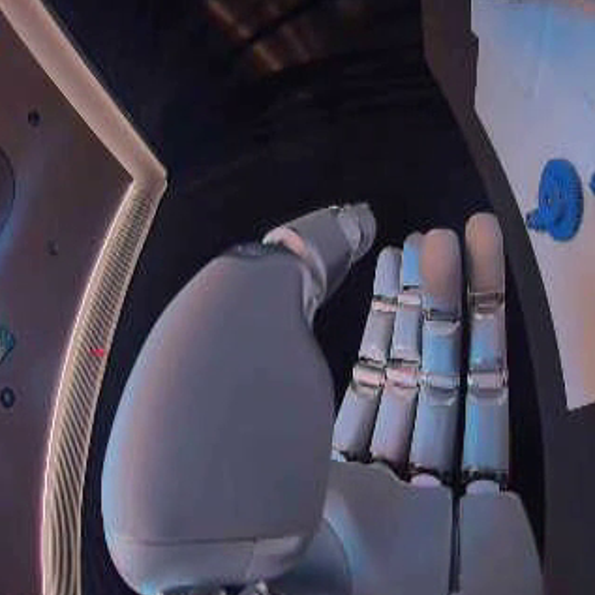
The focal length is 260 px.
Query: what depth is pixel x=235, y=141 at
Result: 4.3ft.
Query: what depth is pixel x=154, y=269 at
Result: 4.3ft.
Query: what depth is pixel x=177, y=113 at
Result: 4.4ft.
